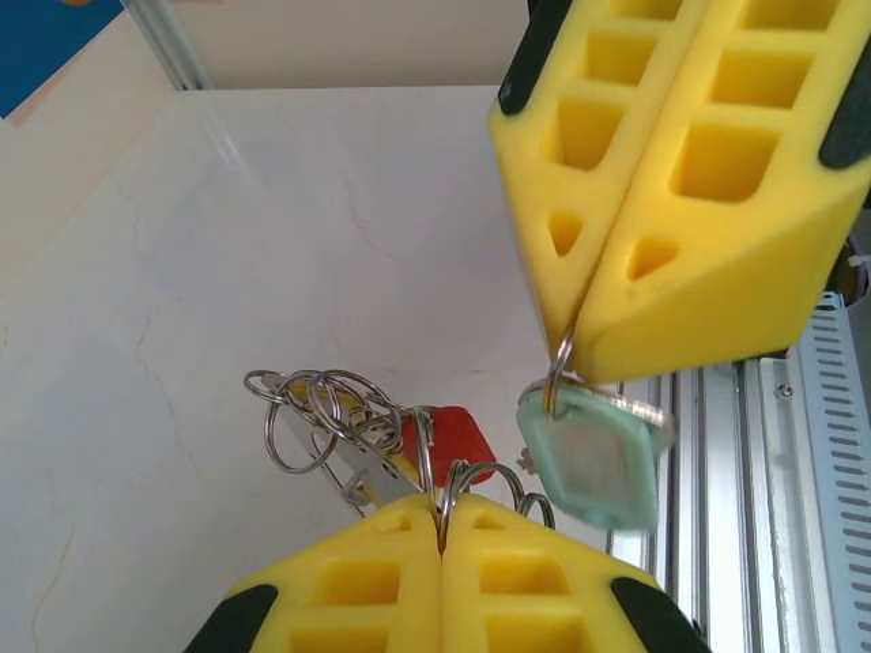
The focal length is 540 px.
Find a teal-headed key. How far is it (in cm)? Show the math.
Pixel: (595, 459)
Edge pixels: (524, 393), (656, 494)
Size in the image = sqrt((656 - 524)**2 + (494 - 393)**2) = 166 px
Real size ~ 2.7 cm
Distance = focal length * real size / size in the image = 540 * 2.7 / 166 = 8.8 cm
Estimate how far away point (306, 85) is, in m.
0.822
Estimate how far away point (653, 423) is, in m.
0.077
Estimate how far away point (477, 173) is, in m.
0.613
